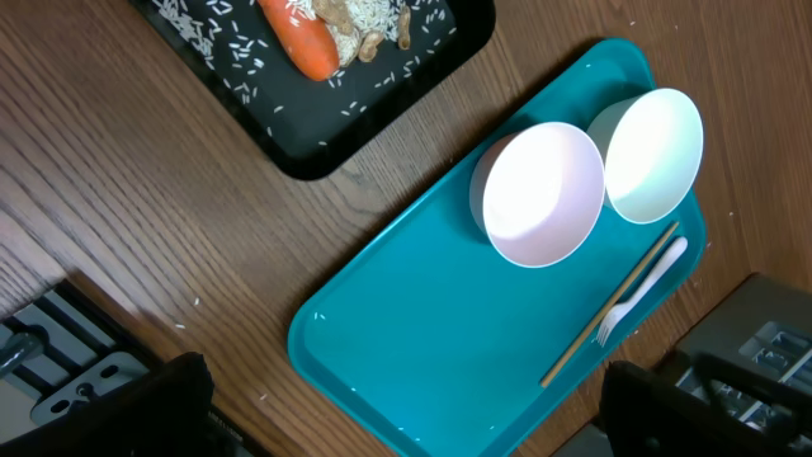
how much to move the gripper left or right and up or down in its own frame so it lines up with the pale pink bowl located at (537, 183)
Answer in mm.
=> right: 117 mm / down: 53 mm
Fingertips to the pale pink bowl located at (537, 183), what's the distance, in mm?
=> 307 mm
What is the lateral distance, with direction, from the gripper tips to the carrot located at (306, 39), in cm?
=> left: 6.2 cm
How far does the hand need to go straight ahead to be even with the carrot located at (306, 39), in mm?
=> 212 mm
